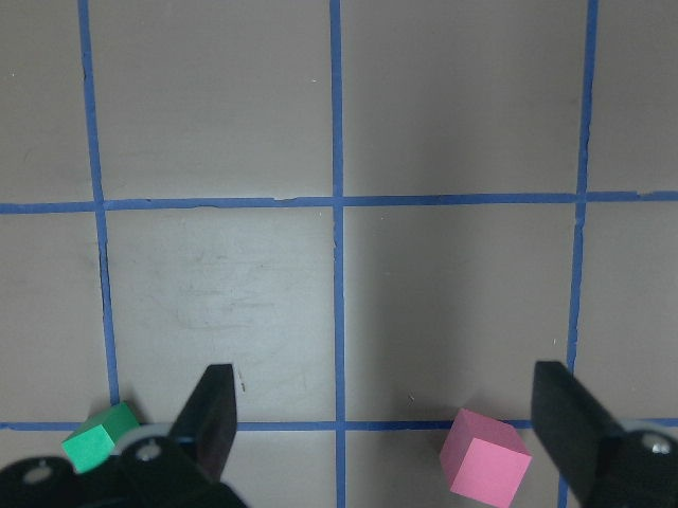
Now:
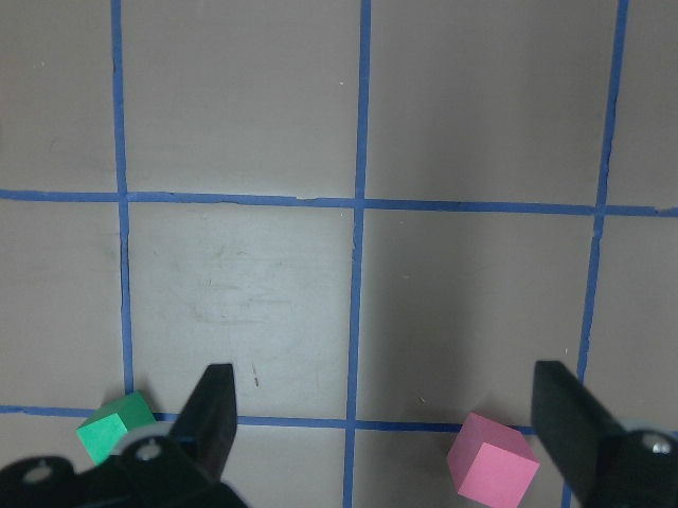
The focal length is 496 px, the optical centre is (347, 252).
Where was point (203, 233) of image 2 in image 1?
[182, 238]
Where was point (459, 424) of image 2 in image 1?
[450, 421]
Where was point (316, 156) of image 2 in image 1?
[292, 155]
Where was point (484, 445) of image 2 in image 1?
[475, 440]
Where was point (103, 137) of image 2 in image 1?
[76, 146]
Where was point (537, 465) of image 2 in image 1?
[529, 458]
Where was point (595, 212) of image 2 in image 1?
[577, 199]
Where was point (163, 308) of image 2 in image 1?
[145, 316]
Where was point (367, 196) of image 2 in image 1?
[345, 194]
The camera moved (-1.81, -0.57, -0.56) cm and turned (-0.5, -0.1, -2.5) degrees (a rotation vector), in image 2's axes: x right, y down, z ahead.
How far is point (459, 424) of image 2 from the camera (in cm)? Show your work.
Match in image 1: (450, 421)
Lens distortion: small
With the camera's turn undone = (450, 421) rotated by (0.5, 0.1, 2.5) degrees = (443, 421)
Parallax in x = 443 - 459 = -16 px
Pixels from centre = 443 - 347 = 96 px
Depth = (focal length * move right - pixels from centre * move ahead) / parallax = (496 * (-1.81) - 96 * (-0.56)) / (-16) = (-897.76 - (-53.76)) / (-16) = -844 / (-16) = 52.8 cm
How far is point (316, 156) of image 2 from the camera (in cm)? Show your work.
Match in image 1: (292, 155)
Lens distortion: small
With the camera's turn undone = (292, 155) rotated by (0.5, 0.1, 2.5) degrees = (297, 148)
Parallax in x = 297 - 316 = -19 px
Pixels from centre = 297 - 347 = -50 px
Depth = (focal length * move right - pixels from centre * move ahead) / parallax = (496 * (-1.81) - (-50) * (-0.56)) / (-19) = (-897.76 - 28) / (-19) = -925.76 / (-19) = 48.7 cm
